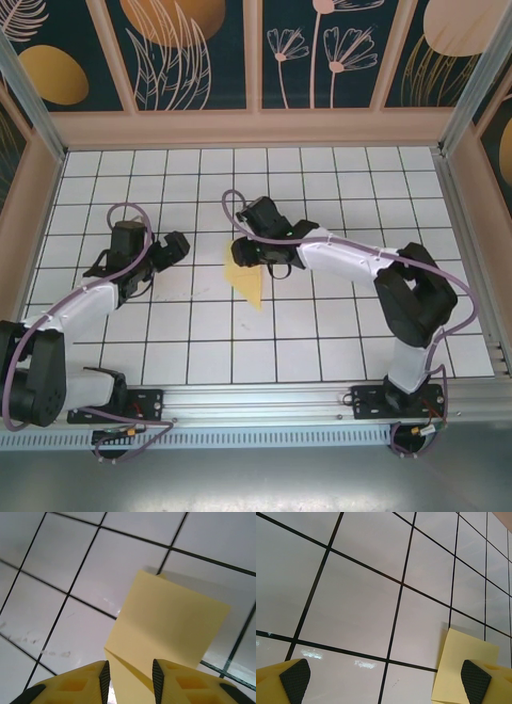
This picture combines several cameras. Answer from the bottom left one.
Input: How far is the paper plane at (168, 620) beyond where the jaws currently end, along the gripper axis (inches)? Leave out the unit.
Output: 2.7
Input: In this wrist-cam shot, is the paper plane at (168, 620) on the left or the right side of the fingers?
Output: right
